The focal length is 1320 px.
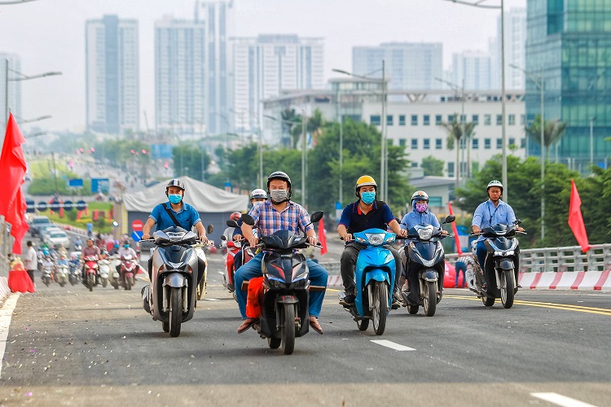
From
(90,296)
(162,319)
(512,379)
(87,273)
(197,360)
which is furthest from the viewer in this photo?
(87,273)

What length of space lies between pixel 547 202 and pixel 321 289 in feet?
140

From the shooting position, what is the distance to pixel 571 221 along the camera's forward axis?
34594 mm

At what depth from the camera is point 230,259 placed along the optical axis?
71.8ft

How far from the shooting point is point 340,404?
8945 millimetres

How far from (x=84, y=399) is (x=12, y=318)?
10.1 m

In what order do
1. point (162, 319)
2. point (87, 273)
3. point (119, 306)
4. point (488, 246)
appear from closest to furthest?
point (162, 319), point (488, 246), point (119, 306), point (87, 273)

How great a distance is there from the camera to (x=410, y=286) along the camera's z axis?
17.4 metres

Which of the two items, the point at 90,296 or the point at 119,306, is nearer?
the point at 119,306

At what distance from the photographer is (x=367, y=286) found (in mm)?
13914

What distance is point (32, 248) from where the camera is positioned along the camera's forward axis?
38.6 metres

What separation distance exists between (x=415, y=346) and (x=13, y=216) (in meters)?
20.3

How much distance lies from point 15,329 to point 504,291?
655 cm

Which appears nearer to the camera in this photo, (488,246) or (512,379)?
(512,379)

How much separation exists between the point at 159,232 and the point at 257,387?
496 cm

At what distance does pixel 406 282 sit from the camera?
1764cm

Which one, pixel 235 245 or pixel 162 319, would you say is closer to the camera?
pixel 162 319

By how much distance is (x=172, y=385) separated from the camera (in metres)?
10.1

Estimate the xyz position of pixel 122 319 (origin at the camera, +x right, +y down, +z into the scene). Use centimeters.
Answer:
(-251, 159, 1814)

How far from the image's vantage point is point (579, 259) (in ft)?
113

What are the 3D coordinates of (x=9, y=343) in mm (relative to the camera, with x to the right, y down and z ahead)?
(-3169, 1504, 14172)

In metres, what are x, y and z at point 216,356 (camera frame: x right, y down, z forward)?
(-0.82, 1.41, 12.23)

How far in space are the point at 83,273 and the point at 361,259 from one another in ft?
83.8
